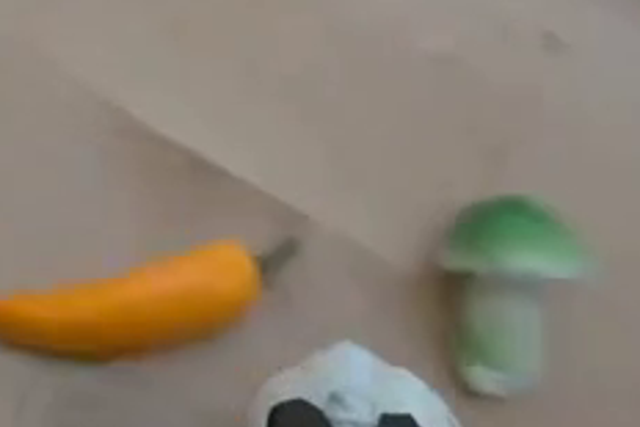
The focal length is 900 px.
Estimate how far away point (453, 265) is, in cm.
16.0
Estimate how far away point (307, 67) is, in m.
0.186
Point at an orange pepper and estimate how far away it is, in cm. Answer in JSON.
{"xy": [108, 307], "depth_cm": 15.3}
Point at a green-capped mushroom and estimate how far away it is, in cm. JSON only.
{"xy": [506, 290], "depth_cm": 16.3}
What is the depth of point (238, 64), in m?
0.183
